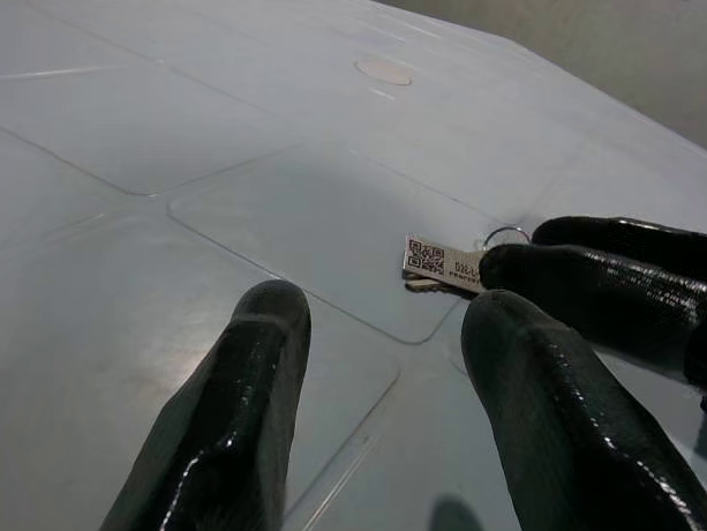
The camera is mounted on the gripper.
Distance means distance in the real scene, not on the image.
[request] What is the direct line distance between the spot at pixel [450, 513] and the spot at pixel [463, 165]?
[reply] 21.8 cm
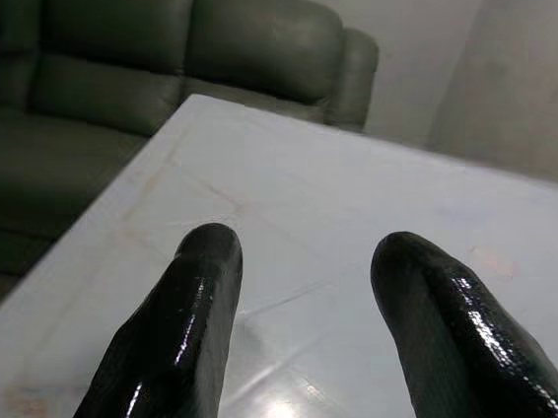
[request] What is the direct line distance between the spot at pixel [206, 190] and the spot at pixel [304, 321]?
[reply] 17.8 cm
